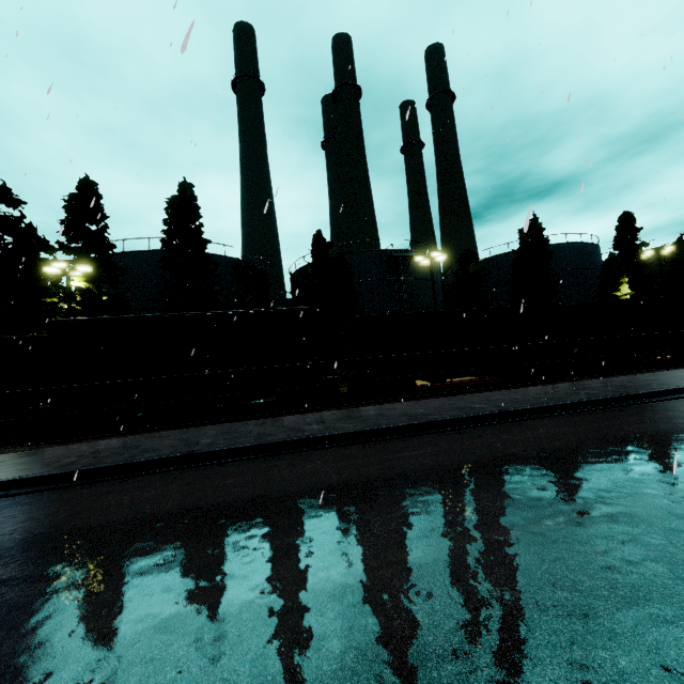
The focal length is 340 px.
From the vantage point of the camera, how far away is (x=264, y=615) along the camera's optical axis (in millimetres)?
2898

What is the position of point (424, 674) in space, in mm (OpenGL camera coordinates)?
(534, -2147, -2205)

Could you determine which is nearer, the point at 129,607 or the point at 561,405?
the point at 129,607

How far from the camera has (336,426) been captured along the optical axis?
1043 centimetres

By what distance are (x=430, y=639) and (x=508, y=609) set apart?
0.71 m

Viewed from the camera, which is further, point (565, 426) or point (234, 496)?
point (565, 426)

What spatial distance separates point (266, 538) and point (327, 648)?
1.98m

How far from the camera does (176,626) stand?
286cm

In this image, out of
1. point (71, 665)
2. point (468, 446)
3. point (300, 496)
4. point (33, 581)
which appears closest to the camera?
point (71, 665)

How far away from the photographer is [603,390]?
42.5 ft

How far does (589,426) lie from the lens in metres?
8.51

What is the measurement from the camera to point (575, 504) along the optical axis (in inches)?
172

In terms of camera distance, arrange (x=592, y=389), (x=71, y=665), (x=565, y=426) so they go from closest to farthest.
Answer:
(x=71, y=665), (x=565, y=426), (x=592, y=389)

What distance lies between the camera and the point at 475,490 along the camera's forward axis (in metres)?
5.18

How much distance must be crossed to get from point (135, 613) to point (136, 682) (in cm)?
84

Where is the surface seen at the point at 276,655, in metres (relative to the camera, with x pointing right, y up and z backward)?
(-0.47, -2.26, -2.47)

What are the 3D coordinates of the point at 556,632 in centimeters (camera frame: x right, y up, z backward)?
(153, -207, -244)

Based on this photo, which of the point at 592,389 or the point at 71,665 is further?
the point at 592,389

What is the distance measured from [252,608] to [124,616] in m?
1.17

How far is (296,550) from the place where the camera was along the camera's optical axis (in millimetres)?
3895

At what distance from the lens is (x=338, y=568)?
137 inches

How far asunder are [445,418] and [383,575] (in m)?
7.20

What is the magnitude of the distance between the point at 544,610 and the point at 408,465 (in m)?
4.10
